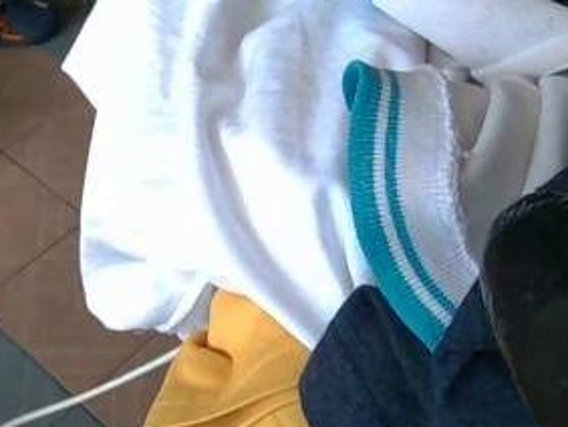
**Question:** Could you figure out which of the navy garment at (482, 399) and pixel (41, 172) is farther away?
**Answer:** I'd go with pixel (41, 172).

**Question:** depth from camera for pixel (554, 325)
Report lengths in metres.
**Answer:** 0.087 metres, roughly.

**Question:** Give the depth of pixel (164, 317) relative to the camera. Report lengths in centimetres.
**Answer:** Close to 31.1 centimetres.

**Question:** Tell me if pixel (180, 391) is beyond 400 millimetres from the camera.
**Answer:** no

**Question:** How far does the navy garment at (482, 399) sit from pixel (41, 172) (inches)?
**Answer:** Best guess: 36.0 inches.

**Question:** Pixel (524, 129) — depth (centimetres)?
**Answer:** Approximately 23.4 centimetres.

